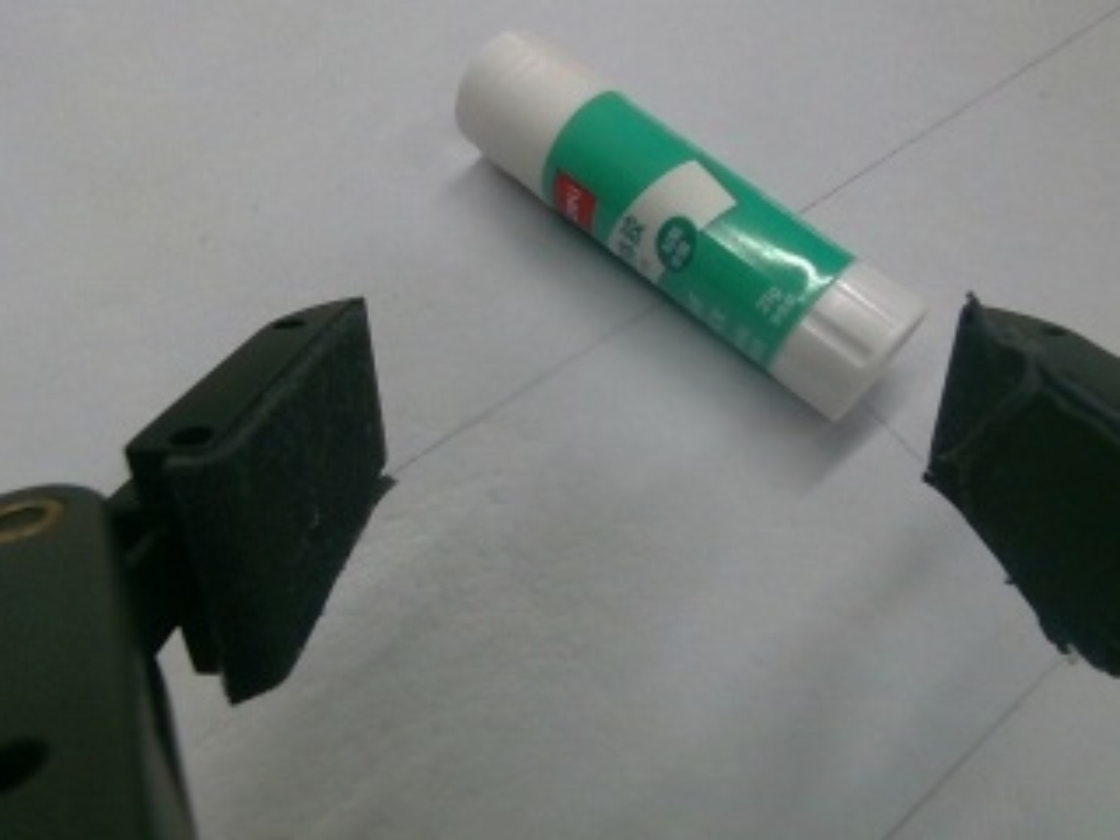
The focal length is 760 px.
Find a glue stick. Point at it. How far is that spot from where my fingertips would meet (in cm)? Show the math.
Where the fingertips would meet: at (642, 387), depth ≈ 10.8 cm
Glue stick: at (813, 313), depth ≈ 12.3 cm
Ahead = object depth − fingertip depth = 12.3 − 10.8 = 1.5 cm
Right of the fingertips ≈ 2.8 cm
Down from the fingertips ≈ -1.3 cm
Straight-line distance = √(ahead² + right² + down²) = √(1.5² + 2.8² + (-1.3)²) = 3.4 cm
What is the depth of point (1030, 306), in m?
0.15
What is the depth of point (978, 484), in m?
0.09
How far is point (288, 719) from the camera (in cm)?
11.6
